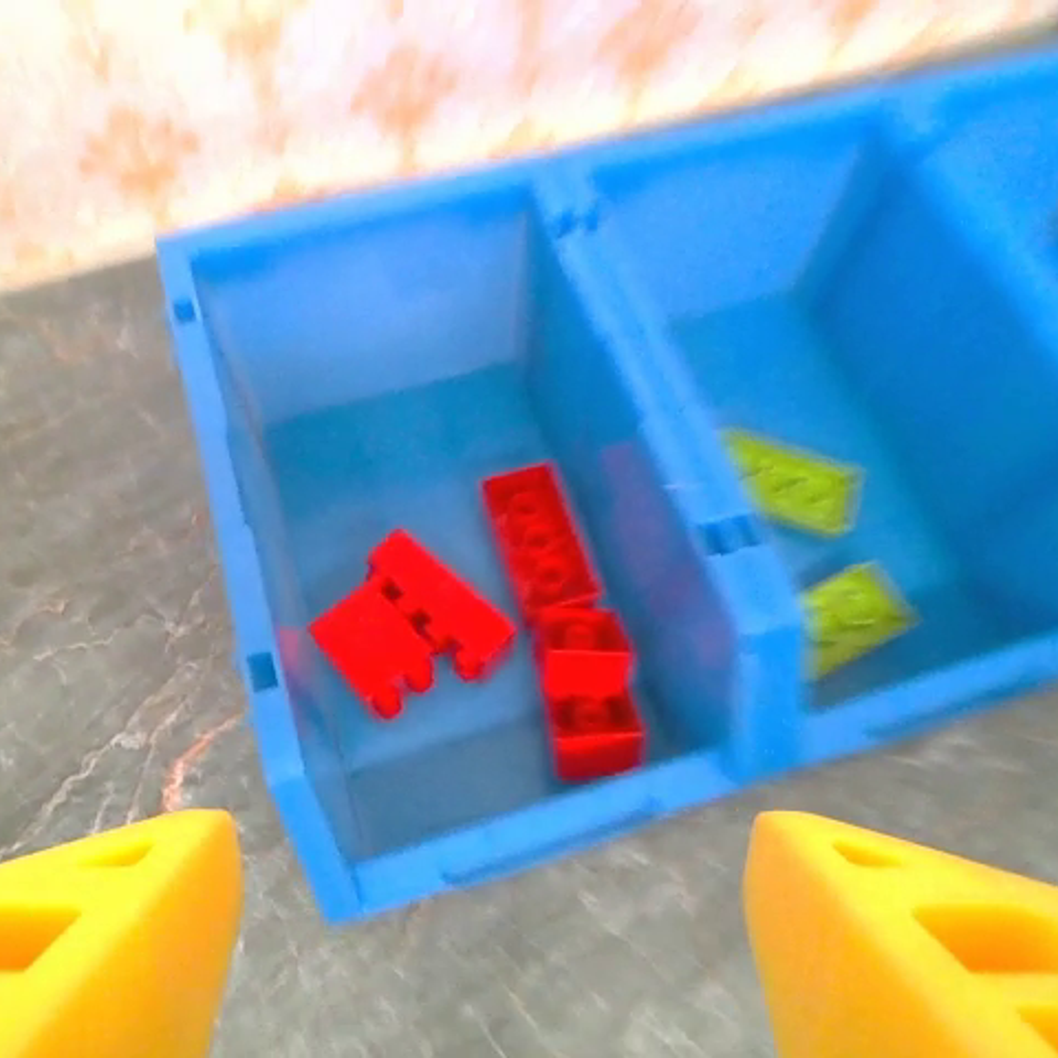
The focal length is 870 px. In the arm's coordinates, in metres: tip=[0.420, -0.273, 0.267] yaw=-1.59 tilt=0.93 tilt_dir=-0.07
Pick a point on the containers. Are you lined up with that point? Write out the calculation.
Containers: pixel (228, 508)
Going straight down, the gripper lands at: (452, 938)
Offset right in the image ≈ -0.072 m
Offset up in the image ≈ 0.117 m
Image right, in the arm's axes = (cos(yaw), sin(yaw)) = (cos(-1.59), sin(-1.59)) = (-0.019, -1.000)
Image up, in the arm's axes = (-sin(yaw), cos(yaw)) = (1.000, -0.019)
Move = offset right × image right + offset up × image up = -0.072 × (-0.019, -1.000) + 0.117 × (1.000, -0.019) = (0.118, 0.070) m
New position = tip + move = (0.420, -0.273) + (0.118, 0.070) = (0.538, -0.203) m
Distance to move = √(0.118² + 0.070²) = 0.137 m
Lined up (within 0.02 m)? 0.137 ≥ 0.02, so no
